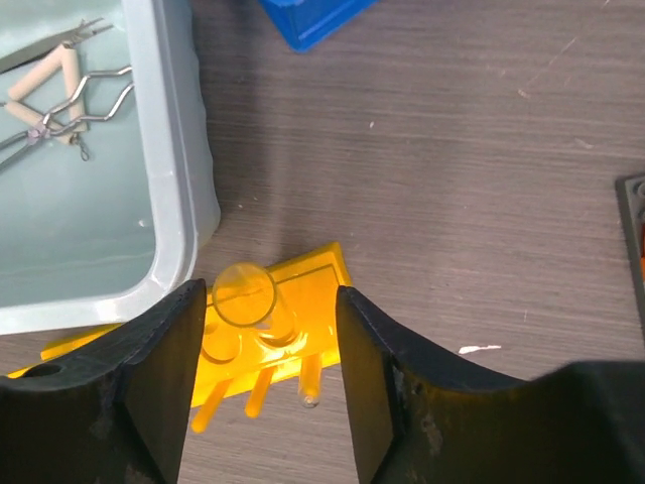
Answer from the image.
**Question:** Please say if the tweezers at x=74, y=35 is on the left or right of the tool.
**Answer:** That's left.

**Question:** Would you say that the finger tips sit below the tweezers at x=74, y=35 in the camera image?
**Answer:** Yes.

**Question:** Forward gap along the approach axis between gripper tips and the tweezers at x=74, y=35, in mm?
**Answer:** 220mm forward.

